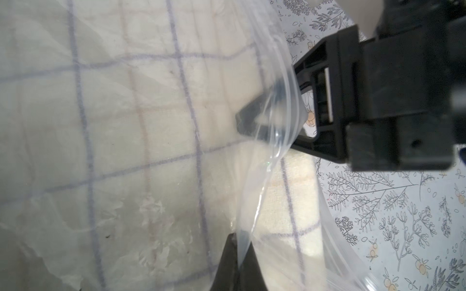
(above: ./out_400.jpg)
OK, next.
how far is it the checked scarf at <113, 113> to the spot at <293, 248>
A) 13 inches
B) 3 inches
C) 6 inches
C)
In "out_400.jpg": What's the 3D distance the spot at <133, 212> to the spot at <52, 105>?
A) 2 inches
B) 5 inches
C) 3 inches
C)
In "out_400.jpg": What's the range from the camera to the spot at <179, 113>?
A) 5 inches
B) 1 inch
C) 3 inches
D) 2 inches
A)
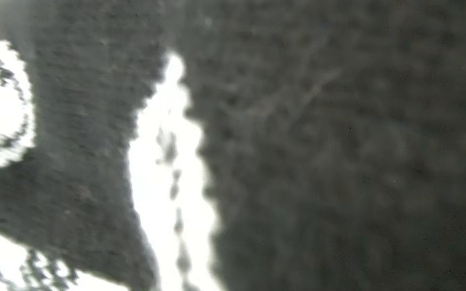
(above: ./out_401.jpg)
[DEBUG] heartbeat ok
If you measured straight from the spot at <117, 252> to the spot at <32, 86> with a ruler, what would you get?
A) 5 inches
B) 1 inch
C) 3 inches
C)
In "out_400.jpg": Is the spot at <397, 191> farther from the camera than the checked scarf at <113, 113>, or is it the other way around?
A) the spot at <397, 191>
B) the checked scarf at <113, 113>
A)
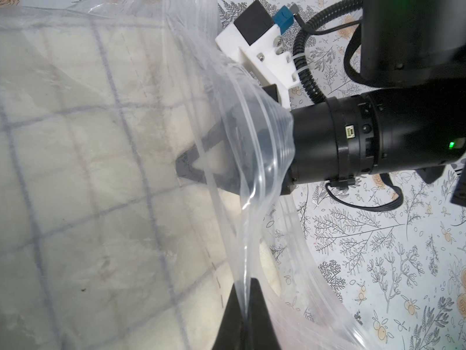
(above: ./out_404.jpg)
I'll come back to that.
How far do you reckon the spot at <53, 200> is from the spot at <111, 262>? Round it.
2 inches
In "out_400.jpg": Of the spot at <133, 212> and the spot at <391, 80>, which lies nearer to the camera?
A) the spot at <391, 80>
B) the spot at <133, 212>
A)
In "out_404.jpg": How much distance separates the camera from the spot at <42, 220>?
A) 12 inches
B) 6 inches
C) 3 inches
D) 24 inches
B)
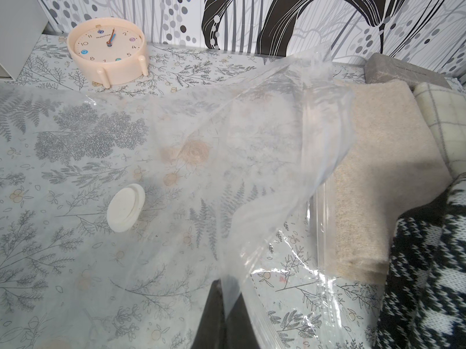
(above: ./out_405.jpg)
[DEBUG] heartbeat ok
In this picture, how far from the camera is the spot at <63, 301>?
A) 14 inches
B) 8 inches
B)
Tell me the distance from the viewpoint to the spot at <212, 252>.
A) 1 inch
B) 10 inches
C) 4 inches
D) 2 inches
B)
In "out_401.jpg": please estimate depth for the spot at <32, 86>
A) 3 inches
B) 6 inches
B)
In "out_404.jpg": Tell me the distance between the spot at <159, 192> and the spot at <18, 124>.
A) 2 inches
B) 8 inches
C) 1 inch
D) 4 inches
D)
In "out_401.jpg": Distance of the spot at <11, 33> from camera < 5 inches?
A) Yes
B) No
B)
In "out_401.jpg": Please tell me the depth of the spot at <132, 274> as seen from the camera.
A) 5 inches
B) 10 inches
A)
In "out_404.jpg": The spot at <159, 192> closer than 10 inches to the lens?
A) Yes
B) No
A)
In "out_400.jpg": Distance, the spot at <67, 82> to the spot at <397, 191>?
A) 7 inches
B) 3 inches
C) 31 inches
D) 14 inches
D)
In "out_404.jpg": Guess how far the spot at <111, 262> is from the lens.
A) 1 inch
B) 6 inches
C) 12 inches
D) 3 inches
B)
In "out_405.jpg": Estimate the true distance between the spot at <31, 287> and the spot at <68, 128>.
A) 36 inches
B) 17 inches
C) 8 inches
C)
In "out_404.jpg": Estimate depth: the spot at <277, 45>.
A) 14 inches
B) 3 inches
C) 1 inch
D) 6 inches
D)
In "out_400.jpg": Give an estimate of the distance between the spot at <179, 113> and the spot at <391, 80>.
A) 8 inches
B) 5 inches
B)
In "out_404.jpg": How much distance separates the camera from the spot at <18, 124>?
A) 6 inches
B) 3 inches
A)
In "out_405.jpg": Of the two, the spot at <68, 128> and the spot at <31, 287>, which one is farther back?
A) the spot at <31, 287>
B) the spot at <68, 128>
B)
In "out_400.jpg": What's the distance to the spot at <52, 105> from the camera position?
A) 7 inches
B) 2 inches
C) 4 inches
C)
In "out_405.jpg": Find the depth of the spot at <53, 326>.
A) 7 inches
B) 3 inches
A)
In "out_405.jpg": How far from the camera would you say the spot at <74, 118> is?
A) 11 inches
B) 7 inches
A)
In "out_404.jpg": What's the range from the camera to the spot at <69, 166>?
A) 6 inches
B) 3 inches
A)
